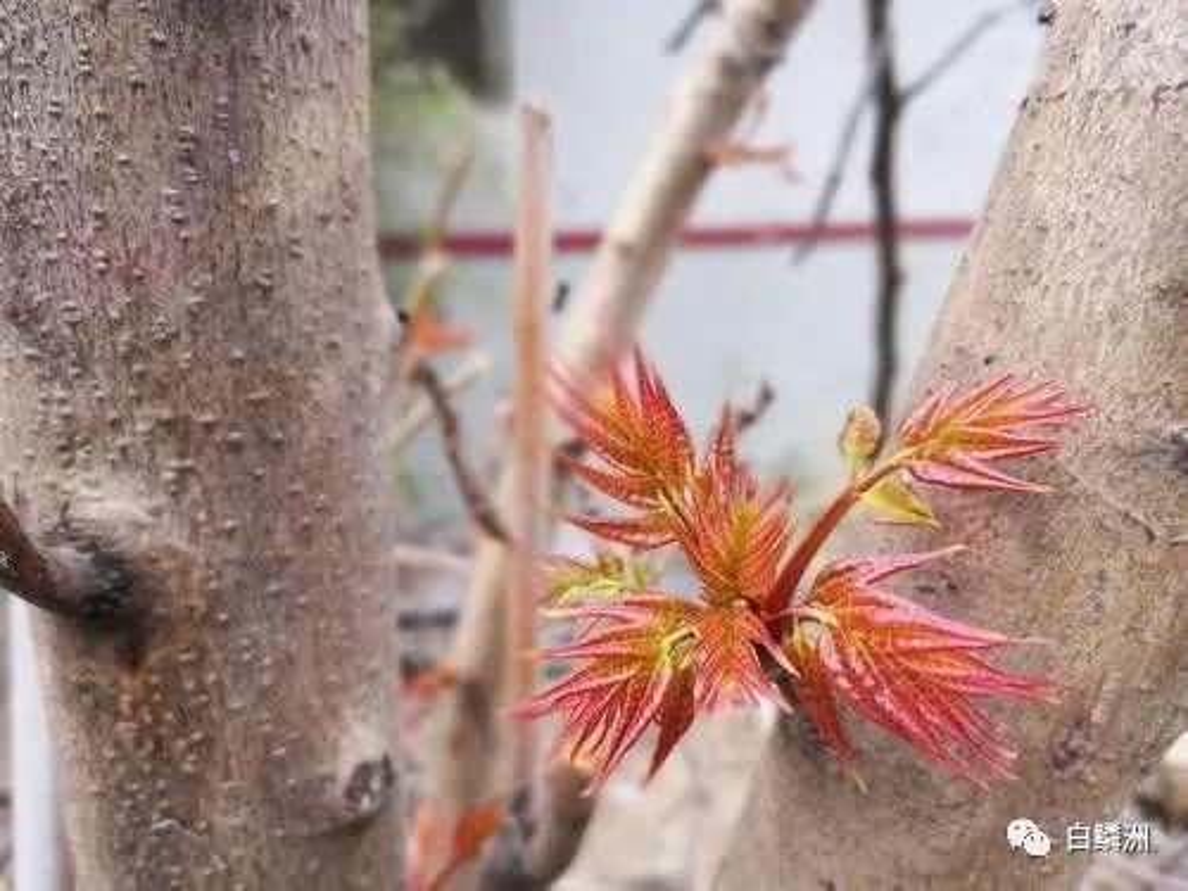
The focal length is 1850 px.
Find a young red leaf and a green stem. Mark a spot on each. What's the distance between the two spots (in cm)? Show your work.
Young red leaf: at (901, 668), depth ≈ 42.6 cm
Green stem: at (825, 528), depth ≈ 43.7 cm
Difference in the image plane ≈ 3.6 cm
Depth difference = 43.7 − 42.6 = 1.1 cm
Straight-line distance = √(difference in the image plane² + depth difference²) = √(3.6² + 1.1²) = 3.8 cm
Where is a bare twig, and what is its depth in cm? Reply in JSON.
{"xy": [528, 428], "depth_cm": 76.0}
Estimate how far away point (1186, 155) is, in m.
0.457
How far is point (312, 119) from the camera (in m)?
0.497
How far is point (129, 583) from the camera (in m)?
0.490
